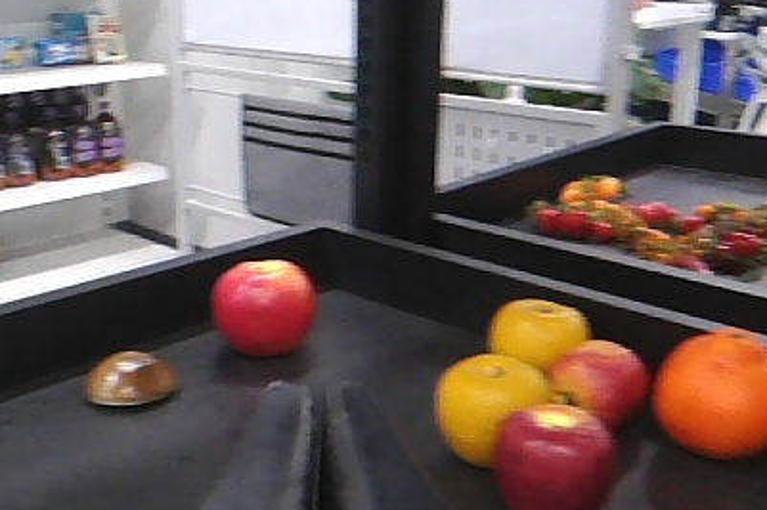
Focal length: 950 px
From the image, the width of the round dark-red apple seen at (264, 300) is estimated at 93 mm.
The distance from the camera to the round dark-red apple seen at (264, 300) comes out to 853 mm.
